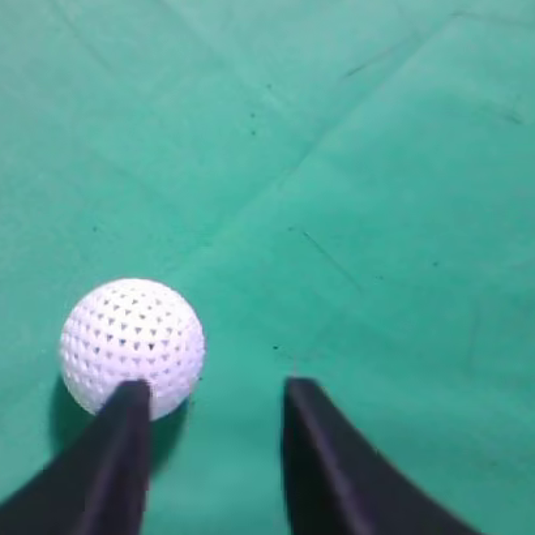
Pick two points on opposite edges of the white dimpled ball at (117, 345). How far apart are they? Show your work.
Real size ≈ 3.9 cm
Opposite edges: (61, 340), (204, 355)
Size in the image = √((204 - 61)² + (355 - 340)²) = 144 px
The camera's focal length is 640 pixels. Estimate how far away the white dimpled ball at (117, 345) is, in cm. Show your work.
Depth = focal length × real size / size in the image = 640 × 3.9 / 144 = 17.3 cm
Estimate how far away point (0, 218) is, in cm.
20.6
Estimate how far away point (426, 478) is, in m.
0.206
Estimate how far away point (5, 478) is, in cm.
19.5
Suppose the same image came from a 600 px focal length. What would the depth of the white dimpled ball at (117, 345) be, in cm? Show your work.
Depth = focal length × real size / size in the image = 600 × 3.9 / 144 = 16.2 cm
